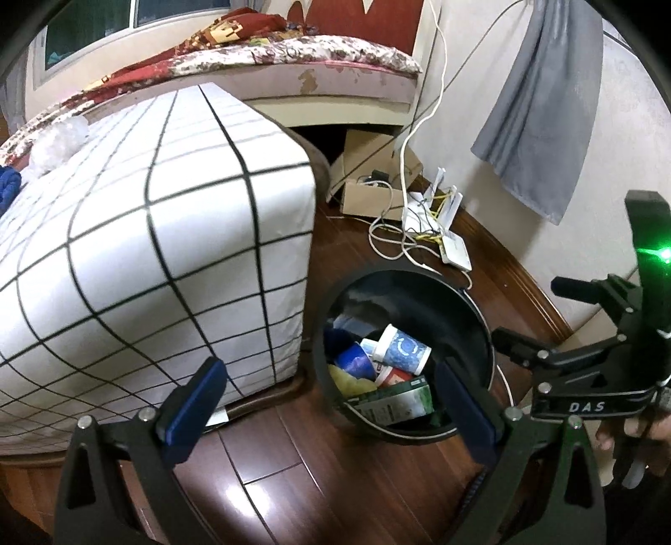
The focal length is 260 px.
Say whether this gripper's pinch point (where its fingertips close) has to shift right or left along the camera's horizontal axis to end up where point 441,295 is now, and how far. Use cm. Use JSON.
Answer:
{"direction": "right", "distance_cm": 16.9}

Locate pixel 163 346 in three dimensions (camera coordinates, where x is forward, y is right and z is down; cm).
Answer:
(13.7, -10.6, 3.9)

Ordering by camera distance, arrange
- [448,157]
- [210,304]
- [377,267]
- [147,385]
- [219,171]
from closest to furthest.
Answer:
[219,171]
[210,304]
[147,385]
[377,267]
[448,157]

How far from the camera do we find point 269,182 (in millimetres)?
105

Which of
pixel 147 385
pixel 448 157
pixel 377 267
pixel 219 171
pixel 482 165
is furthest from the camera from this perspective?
pixel 448 157

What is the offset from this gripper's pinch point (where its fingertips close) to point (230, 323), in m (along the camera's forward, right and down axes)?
(0.028, -0.064, -0.011)

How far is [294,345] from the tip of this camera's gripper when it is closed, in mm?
109

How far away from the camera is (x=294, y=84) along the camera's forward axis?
53.0 cm

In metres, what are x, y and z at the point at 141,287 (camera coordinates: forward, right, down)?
(0.095, -0.085, 0.001)

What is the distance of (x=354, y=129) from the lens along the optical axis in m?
0.832

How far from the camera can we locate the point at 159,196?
8.7 centimetres

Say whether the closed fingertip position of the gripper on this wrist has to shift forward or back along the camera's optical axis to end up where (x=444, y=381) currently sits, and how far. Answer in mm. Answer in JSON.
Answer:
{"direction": "back", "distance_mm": 35}

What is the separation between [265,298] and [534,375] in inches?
6.56

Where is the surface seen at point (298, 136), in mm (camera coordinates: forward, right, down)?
(136, -18, -90)

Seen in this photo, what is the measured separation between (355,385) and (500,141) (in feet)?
2.166

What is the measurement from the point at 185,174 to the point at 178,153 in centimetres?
3.5

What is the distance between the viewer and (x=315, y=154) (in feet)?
0.415

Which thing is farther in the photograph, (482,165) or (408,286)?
(482,165)

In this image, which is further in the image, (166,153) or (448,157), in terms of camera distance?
(448,157)

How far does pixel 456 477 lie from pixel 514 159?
71.6 centimetres

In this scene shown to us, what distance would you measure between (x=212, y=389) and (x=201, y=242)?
0.203 ft

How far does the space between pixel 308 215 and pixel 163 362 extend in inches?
5.60

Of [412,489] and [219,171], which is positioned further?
[412,489]

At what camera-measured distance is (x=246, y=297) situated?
5.82 inches

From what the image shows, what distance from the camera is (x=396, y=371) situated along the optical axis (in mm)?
409

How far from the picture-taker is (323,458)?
38.4 centimetres

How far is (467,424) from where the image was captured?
0.072 meters
